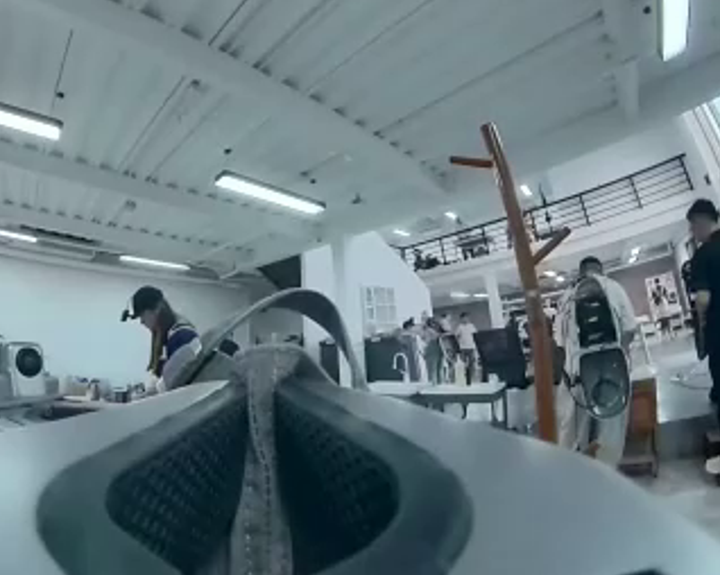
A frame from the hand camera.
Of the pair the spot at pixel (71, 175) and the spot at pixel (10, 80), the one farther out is the spot at pixel (71, 175).
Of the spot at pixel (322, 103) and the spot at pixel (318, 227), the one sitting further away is the spot at pixel (318, 227).
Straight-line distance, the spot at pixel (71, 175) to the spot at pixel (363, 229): 3.5 meters.
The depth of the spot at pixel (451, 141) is 3.1 meters.
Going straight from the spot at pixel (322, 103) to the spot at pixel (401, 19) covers 0.9 meters.
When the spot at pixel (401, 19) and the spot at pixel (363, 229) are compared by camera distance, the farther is the spot at pixel (363, 229).
